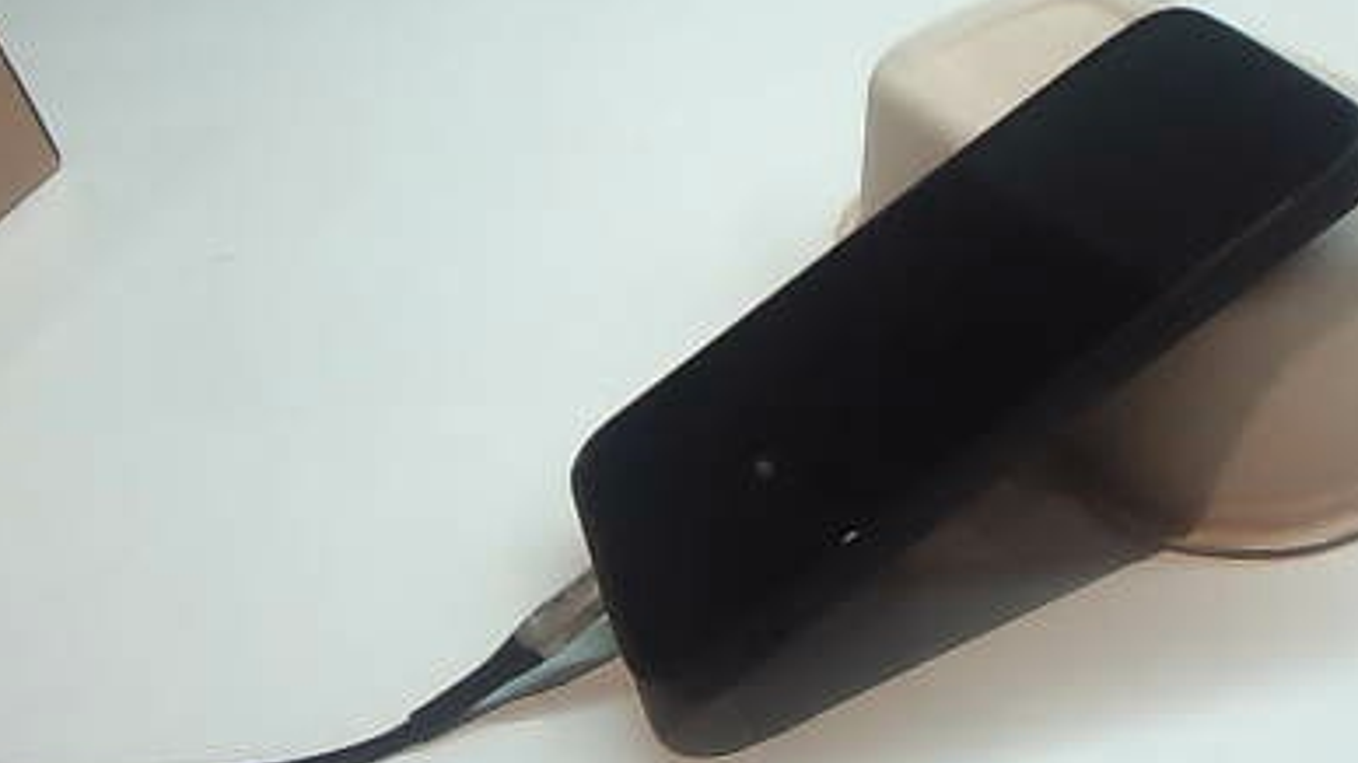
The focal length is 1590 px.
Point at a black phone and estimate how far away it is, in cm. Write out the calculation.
Location: (1107, 218)
Endpoints: (607, 601), (1297, 68)
Apparent span = sqrt((1297 - 607)^2 + (601 - 68)^2) = 872 px
True span: about 16.2 cm
Depth = focal length * true span / apparent span = 1590 * 16.2 / 872 = 29.5 cm
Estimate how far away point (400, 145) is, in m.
0.520
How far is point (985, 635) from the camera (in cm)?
29.6
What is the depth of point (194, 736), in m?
0.310
